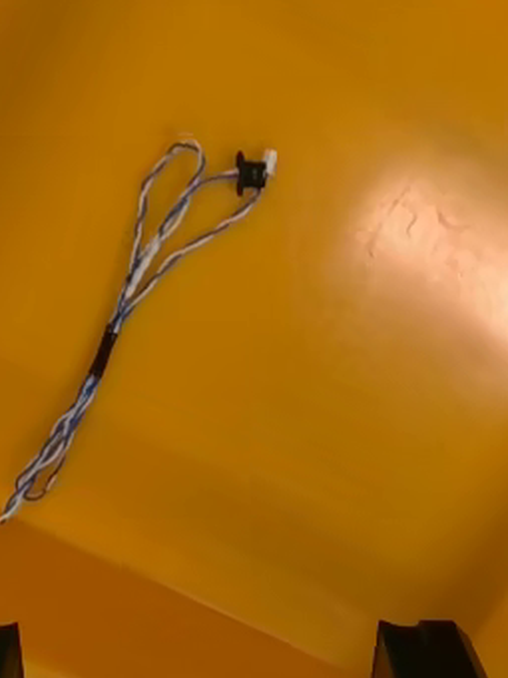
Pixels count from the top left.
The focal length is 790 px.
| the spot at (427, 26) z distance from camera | 27.1cm |
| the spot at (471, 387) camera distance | 32.1cm |
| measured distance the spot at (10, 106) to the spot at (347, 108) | 11.5cm |
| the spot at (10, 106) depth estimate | 24.2cm |
